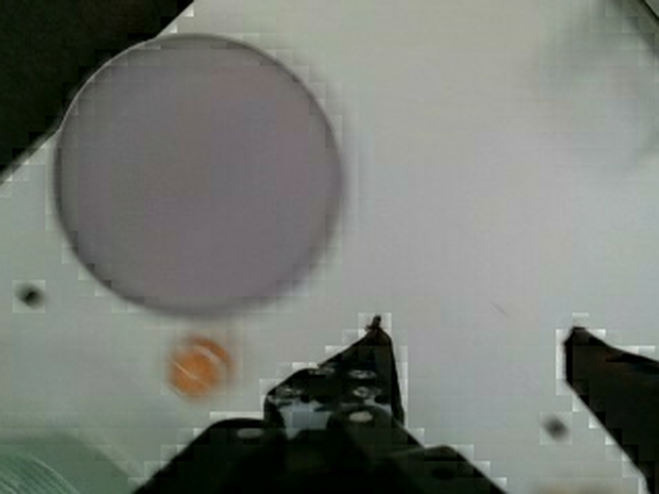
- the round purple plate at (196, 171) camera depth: 0.525 metres
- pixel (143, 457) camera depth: 0.543 metres
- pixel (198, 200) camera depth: 0.527 metres
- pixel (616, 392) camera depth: 0.149 metres
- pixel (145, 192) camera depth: 0.527 metres
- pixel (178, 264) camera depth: 0.532 metres
